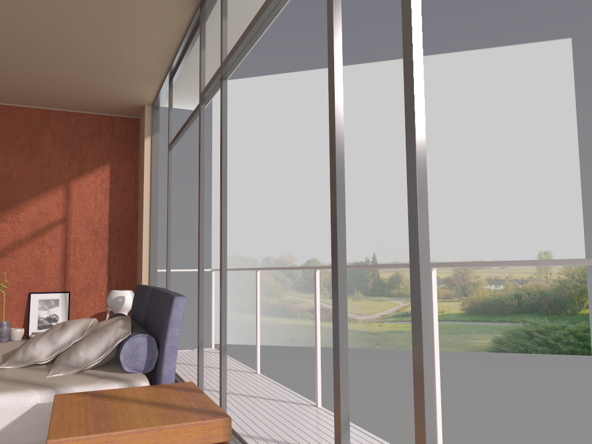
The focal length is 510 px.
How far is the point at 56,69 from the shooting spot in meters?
5.31

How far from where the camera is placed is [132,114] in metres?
6.85

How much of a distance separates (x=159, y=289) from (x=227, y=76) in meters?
1.51

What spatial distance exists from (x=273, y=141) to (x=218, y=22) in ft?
65.3

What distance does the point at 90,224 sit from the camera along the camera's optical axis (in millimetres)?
6632

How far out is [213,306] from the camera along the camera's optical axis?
6.57 metres

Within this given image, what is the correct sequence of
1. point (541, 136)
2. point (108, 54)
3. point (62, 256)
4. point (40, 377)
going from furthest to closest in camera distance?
point (541, 136)
point (62, 256)
point (108, 54)
point (40, 377)

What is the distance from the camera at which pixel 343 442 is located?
1.76 m

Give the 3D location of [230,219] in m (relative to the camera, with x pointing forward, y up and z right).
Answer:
(24.43, 0.12, -3.10)

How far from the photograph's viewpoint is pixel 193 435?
5.48 ft

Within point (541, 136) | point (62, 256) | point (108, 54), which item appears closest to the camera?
point (108, 54)

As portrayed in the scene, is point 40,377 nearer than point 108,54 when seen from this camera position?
Yes

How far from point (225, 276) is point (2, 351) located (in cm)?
145

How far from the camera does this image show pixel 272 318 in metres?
23.4

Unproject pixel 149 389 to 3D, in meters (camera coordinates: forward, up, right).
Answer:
(2.14, -0.70, -0.61)

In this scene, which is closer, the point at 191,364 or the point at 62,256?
the point at 191,364

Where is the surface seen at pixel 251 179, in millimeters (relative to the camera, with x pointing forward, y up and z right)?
(24296, 2014, -2096)

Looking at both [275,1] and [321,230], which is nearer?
[275,1]

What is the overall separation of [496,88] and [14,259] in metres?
20.3

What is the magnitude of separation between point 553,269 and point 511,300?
2.00 metres

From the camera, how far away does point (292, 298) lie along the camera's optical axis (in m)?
23.2

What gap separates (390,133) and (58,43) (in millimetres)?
19143

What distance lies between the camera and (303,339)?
22.9 m
